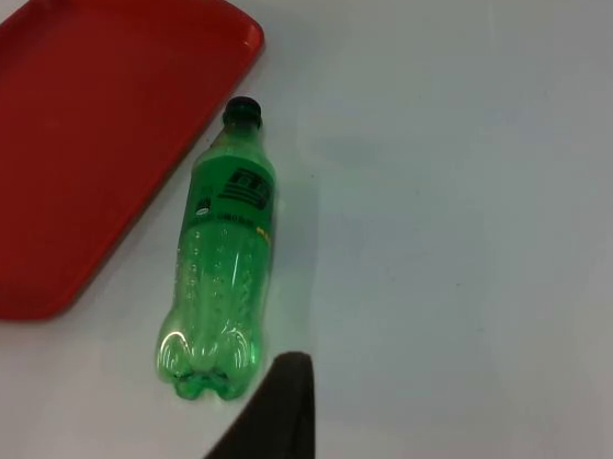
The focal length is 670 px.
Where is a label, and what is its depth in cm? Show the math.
Location: (231, 190)
Opposite edges: (190, 191), (272, 202)
Apparent span = sqrt((272 - 190)^2 + (202 - 191)^2) = 83 px
Actual span: about 5.6 cm
Depth = focal length * actual span / apparent span = 670 * 5.6 / 83 = 45.2 cm
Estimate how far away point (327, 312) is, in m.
0.452
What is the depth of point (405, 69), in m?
0.615
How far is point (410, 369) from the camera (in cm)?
42.2
